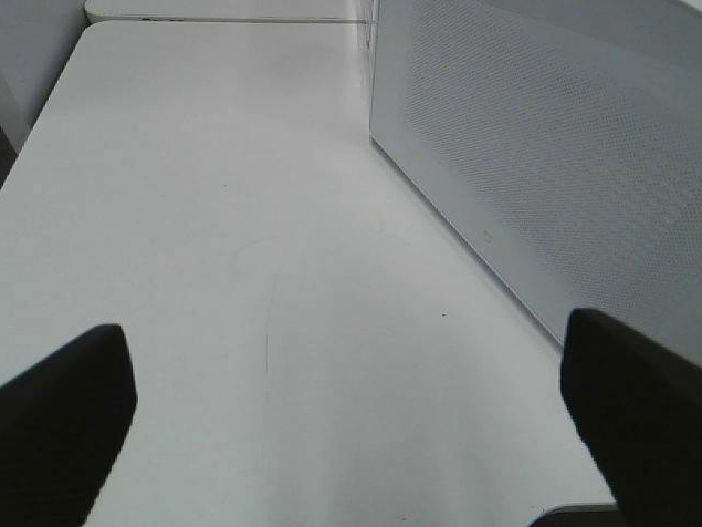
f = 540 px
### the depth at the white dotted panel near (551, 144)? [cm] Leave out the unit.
32.8

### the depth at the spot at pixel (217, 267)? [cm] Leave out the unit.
43.4

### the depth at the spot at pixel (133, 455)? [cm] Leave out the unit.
33.6

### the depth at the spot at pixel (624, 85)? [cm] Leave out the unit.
26.9

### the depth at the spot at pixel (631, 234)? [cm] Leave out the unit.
29.9

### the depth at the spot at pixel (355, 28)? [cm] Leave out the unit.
69.5

